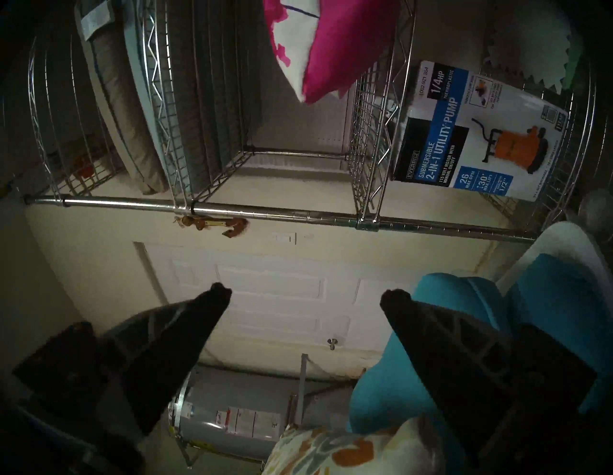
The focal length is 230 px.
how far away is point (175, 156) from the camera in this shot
40.4cm

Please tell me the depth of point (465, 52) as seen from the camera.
57.6cm

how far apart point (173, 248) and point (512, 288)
136.3cm

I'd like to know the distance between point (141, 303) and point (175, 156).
157.2cm

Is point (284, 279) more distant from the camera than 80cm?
Yes

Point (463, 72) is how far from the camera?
29.7cm

